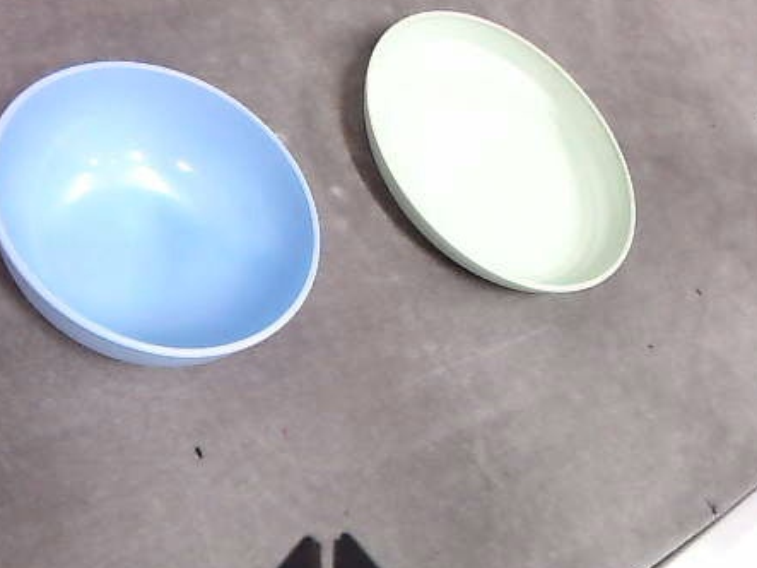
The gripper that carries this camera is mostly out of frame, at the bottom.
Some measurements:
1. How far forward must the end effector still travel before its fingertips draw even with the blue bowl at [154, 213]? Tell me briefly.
Approximately 0.26 metres.
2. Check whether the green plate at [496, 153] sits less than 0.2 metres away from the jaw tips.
no
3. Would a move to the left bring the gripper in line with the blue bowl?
yes
